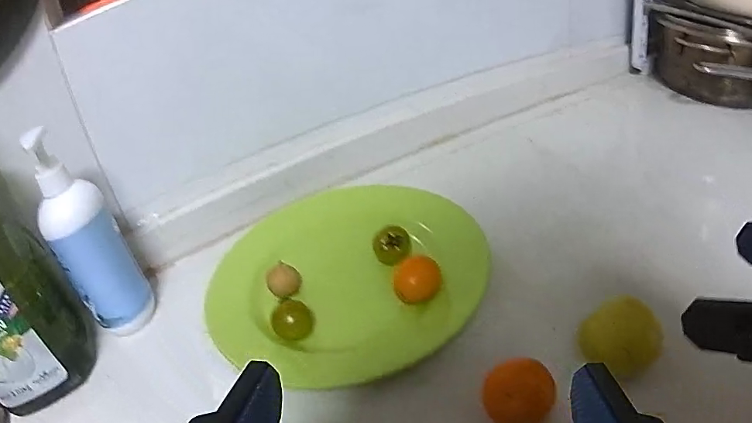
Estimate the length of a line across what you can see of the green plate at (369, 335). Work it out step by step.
Actual size: about 21.6 cm
Edges: (210, 335), (485, 237)
Size in the image = sqrt((485 - 210)^2 + (335 - 237)^2) = 292 px
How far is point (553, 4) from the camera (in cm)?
55.0
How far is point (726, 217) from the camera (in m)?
0.376
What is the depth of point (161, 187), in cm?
39.4
